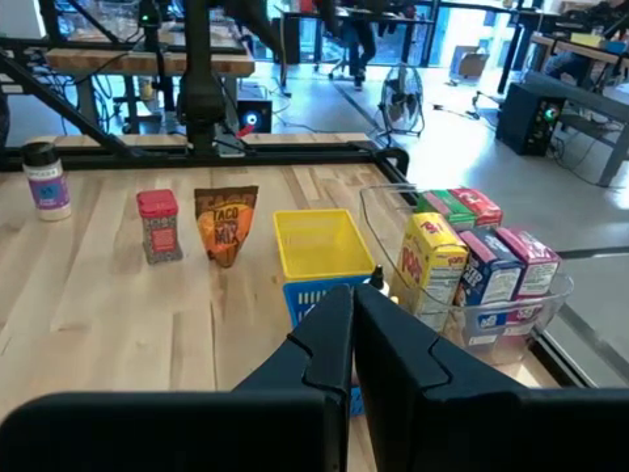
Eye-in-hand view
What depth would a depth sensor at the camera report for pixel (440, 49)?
Depth: 4.94 m.
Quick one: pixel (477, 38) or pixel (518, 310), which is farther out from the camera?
Pixel (477, 38), I'd say.
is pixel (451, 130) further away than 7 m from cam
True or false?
False.
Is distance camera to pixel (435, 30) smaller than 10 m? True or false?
True.
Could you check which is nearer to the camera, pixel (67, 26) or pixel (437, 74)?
That's pixel (67, 26).
